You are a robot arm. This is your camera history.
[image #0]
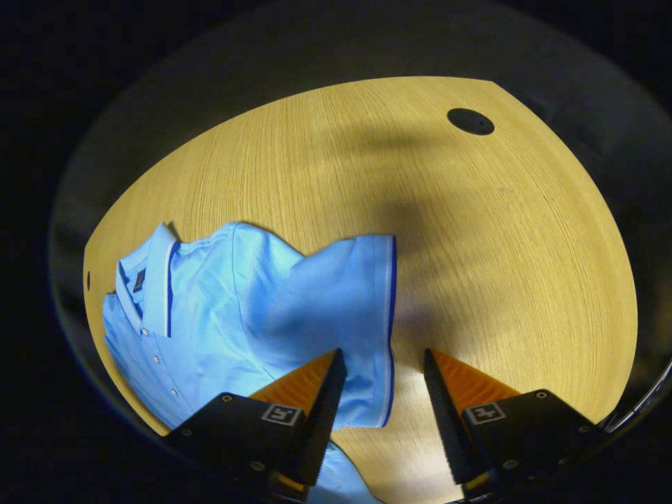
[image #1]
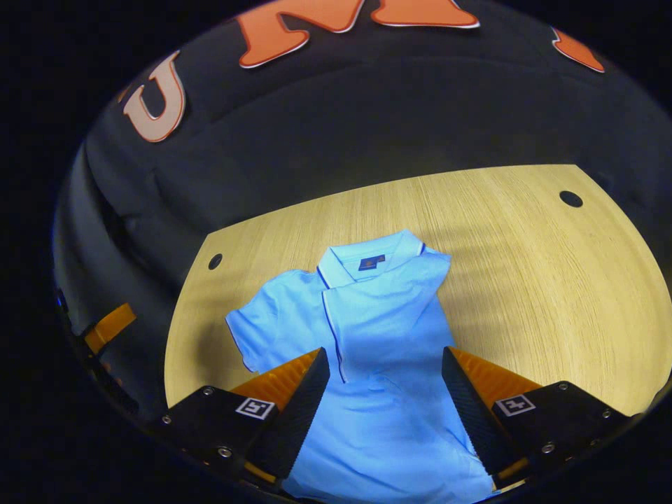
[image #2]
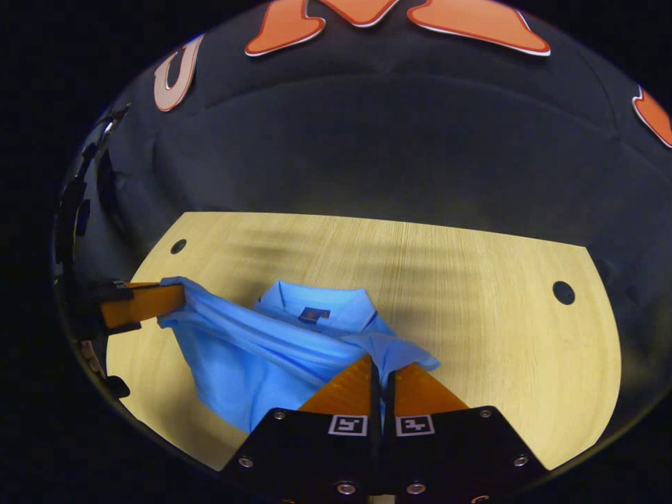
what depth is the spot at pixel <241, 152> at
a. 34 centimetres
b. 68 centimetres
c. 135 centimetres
a

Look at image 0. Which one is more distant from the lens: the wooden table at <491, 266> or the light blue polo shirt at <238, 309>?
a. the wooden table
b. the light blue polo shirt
b

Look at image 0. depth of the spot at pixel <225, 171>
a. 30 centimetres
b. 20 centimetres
b

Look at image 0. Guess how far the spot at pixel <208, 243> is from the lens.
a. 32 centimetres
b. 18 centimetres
b

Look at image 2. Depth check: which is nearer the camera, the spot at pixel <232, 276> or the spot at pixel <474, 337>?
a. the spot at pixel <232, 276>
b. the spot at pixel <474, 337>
b

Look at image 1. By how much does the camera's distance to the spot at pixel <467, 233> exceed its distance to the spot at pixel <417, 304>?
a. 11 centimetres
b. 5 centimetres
b

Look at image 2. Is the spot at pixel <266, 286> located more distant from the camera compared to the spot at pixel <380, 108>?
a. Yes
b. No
a

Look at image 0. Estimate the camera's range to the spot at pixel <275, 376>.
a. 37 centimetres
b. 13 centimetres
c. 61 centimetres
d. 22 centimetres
b

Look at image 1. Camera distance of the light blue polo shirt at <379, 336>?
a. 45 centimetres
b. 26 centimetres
b

